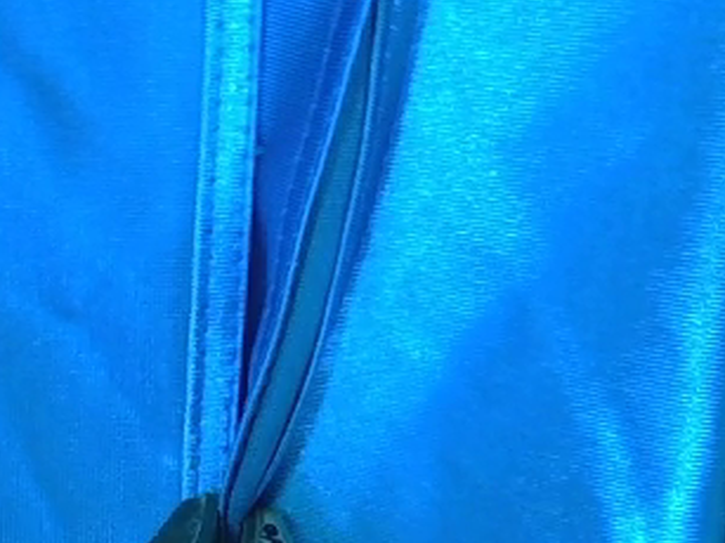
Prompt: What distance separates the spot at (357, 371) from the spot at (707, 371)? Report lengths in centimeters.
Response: Best guess: 5.2 centimetres.

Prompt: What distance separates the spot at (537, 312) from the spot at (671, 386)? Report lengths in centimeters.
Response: Best guess: 2.3 centimetres.

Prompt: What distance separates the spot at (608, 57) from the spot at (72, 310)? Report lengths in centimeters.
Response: Best guess: 8.8 centimetres.

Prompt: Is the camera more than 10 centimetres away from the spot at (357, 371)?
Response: yes

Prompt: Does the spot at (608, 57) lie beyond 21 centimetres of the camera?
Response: no

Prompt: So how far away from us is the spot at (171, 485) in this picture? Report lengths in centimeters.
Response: Close to 14.3 centimetres.

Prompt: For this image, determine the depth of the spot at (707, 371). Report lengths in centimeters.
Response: About 14.2 centimetres from the camera.

